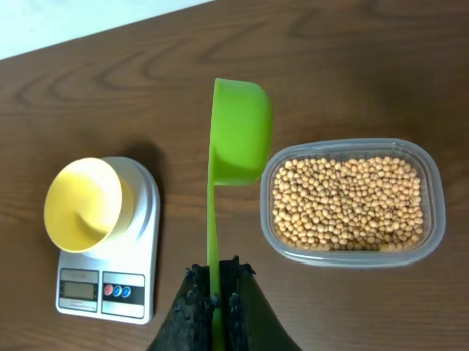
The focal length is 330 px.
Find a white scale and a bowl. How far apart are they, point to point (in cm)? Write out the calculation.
White scale: at (105, 276), depth ≈ 43.9 cm
Bowl: at (342, 150), depth ≈ 32.6 cm
Offset across the image ≈ 31.7 cm
Depth offset = 43.9 - 32.6 = 11.3 cm
Distance = sqrt(offset across the image^2 + depth offset^2) = sqrt(31.7^2 + 11.3^2) = 33.7 cm
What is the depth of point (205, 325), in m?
0.07
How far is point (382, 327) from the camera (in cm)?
33.0
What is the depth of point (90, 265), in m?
0.45
